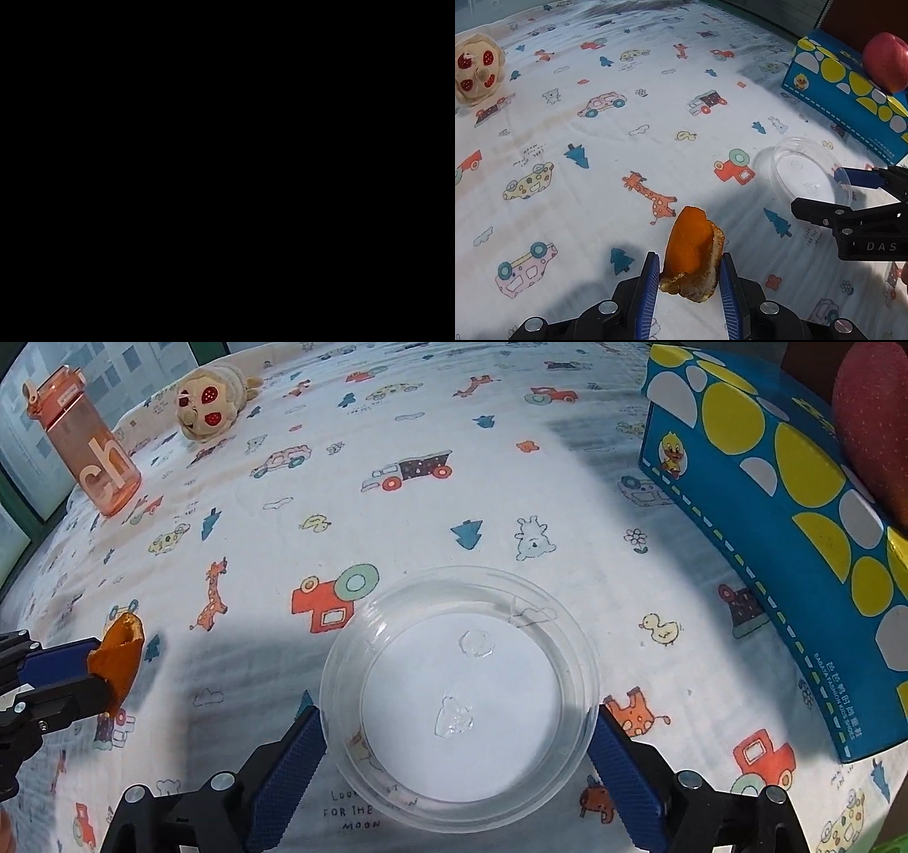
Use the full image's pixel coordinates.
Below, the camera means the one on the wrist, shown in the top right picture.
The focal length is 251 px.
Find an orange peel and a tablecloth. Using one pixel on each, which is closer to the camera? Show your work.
Orange peel: pixel (693, 255), depth ≈ 11.7 cm
Tablecloth: pixel (606, 161), depth ≈ 20.0 cm
Comparison: 11.7 < 20.0
Closer to the camera: orange peel
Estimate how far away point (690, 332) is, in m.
0.14
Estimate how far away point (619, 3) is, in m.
0.40
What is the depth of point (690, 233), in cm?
12.3
